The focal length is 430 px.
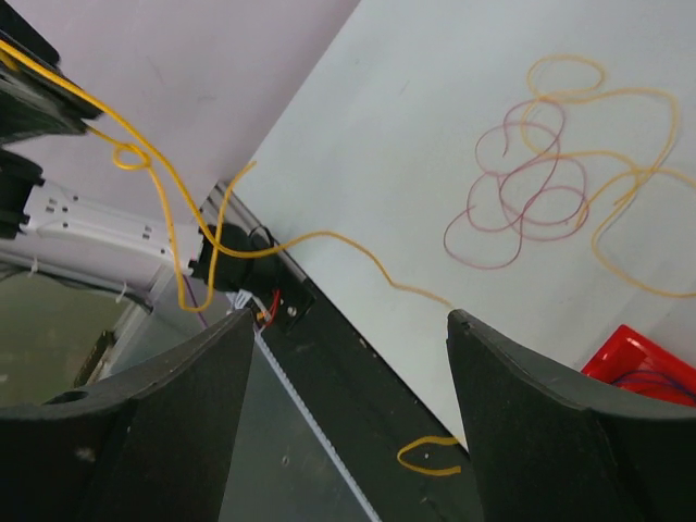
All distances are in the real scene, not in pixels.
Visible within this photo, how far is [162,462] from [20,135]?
0.539ft

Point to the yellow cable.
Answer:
(327, 232)

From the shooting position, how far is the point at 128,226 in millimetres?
520

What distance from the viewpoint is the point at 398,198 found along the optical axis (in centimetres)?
58.6

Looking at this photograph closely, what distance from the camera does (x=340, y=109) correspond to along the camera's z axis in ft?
2.357

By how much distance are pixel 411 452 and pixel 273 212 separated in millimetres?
454

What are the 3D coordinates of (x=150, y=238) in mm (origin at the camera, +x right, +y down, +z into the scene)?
(-253, -32, 529)

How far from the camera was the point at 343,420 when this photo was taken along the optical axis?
52.6 cm

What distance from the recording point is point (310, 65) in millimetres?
846

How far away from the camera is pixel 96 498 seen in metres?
0.063

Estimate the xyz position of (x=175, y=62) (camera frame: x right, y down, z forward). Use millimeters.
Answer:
(-301, -342, 715)

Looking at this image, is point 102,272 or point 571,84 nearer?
point 571,84

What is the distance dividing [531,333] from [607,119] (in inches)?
9.59

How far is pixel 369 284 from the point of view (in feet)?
1.875

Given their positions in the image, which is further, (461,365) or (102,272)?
(102,272)

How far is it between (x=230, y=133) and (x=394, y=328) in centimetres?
54.1

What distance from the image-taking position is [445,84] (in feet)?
1.964

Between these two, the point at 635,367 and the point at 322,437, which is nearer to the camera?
the point at 635,367
